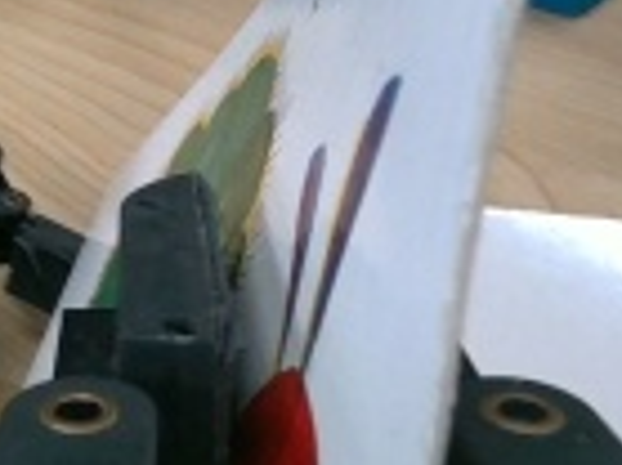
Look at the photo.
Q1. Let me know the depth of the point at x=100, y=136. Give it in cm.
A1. Around 32 cm.

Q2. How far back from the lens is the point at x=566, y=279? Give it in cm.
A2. Approximately 22 cm.

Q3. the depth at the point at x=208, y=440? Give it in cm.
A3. It's roughly 8 cm from the lens.

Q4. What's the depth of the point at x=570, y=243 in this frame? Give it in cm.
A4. Looks like 22 cm.

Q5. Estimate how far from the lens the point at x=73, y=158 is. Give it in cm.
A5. I'd estimate 32 cm.

